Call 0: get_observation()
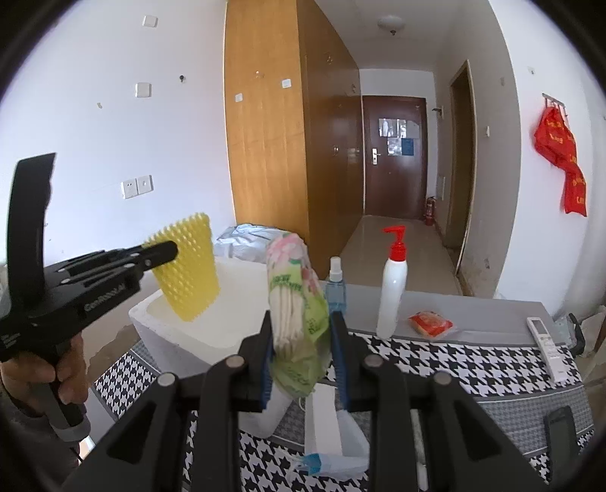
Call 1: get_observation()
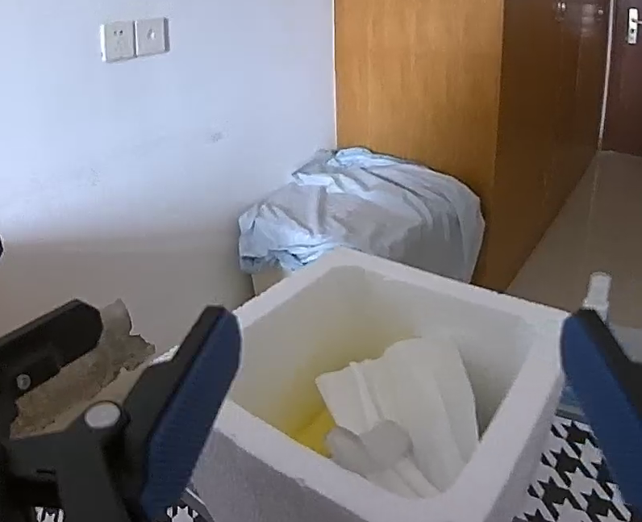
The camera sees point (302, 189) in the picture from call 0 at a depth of 141cm.
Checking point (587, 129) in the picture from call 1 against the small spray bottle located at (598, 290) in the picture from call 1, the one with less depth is the small spray bottle located at (598, 290) in the picture from call 1.
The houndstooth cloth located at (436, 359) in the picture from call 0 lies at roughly 32cm from the camera.
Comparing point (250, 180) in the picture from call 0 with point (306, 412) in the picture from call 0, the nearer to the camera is point (306, 412) in the picture from call 0.
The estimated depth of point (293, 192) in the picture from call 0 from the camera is 144cm.
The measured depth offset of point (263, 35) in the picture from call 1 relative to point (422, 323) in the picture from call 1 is 99cm.
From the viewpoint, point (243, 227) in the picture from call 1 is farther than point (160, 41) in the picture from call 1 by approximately 33cm.
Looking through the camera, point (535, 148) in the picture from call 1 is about 174cm away.
